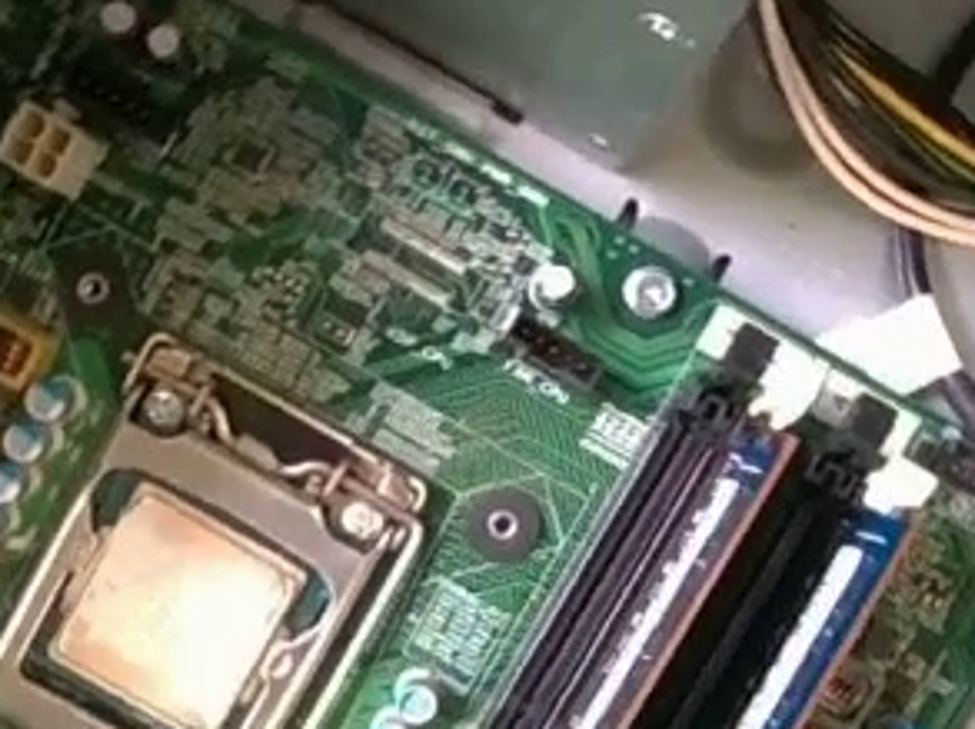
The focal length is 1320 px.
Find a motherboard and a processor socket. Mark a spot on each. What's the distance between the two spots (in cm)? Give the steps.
Motherboard: pixel (104, 481), depth: about 20.7 cm
Processor socket: pixel (224, 564), depth: about 20.6 cm
Difference in the image plane: about 2.3 cm
Depth difference = 20.7 - 20.6 = 0.1 cm
Straight-line distance = sqrt(difference in the image plane^2 + depth difference^2) = sqrt(2.3^2 + 0.1^2) = 2.3 cm
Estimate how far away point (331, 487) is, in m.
0.21
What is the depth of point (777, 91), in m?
0.21
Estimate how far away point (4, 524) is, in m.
0.21
